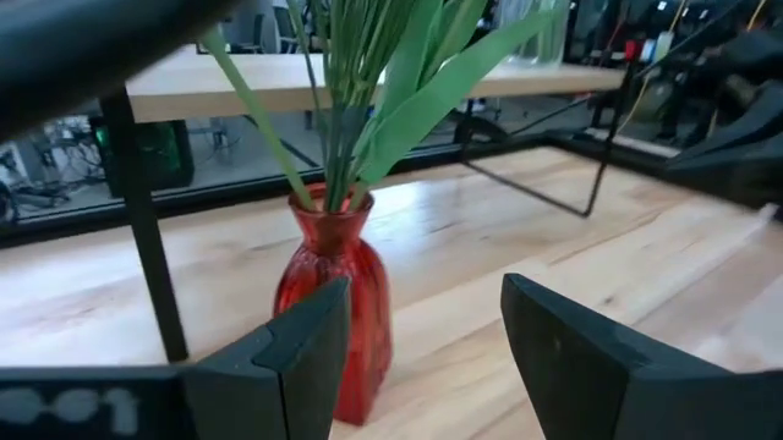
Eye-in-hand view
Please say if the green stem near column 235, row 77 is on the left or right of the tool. With respect to the fingers, the green stem near column 235, row 77 is located on the left.
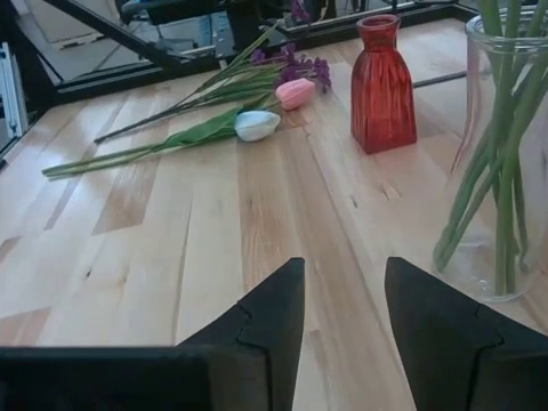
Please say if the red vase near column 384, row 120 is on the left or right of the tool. With respect to the fingers, the red vase is located on the right.
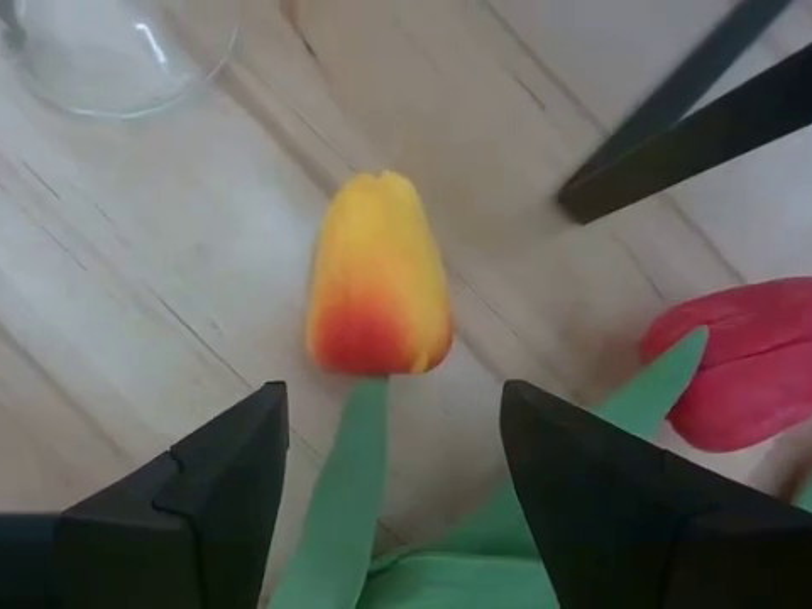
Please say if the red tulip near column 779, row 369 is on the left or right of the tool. With respect to the fingers, the red tulip near column 779, row 369 is located on the right.
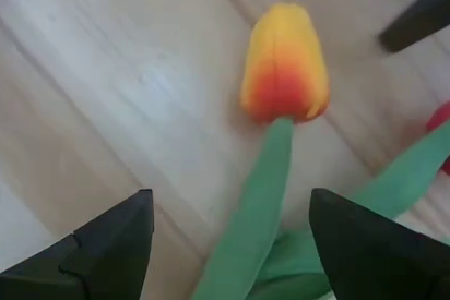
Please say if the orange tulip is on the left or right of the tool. With respect to the fingers, the orange tulip is located on the right.
